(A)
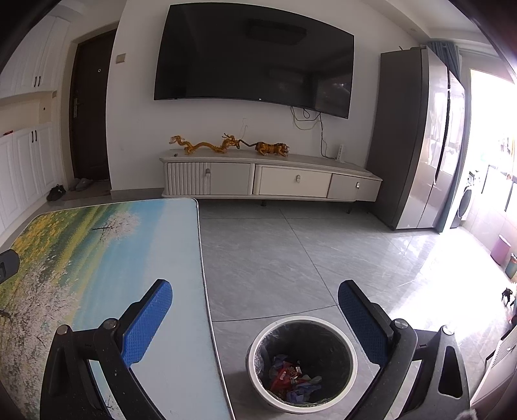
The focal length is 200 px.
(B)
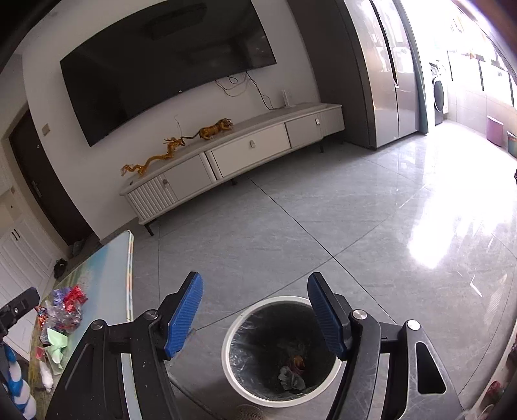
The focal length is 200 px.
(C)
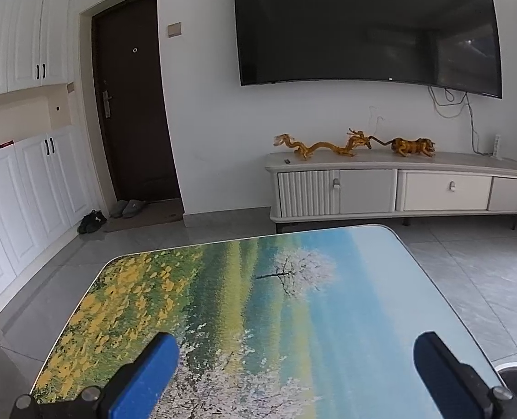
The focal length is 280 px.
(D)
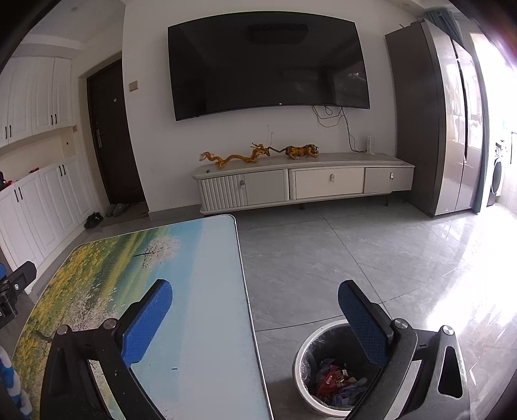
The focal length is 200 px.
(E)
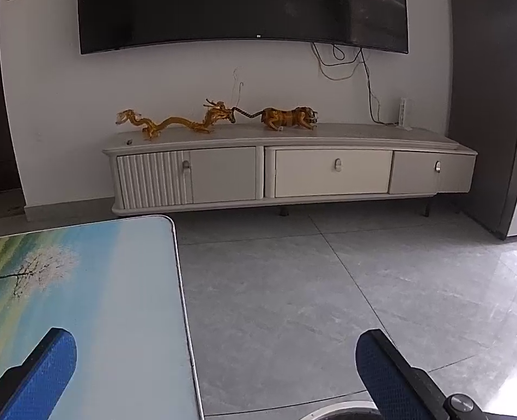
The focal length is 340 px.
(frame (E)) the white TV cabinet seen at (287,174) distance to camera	1397 millimetres
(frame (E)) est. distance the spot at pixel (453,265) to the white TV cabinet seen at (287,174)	807 millimetres
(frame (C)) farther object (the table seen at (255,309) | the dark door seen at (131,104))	the dark door
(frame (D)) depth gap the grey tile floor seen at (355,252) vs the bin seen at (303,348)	654 millimetres
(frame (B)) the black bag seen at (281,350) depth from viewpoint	488 millimetres
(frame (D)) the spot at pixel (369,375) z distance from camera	349 millimetres
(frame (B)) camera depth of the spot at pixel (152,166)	1210 millimetres
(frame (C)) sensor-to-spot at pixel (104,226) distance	2162 millimetres
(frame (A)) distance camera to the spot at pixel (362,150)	1677 millimetres
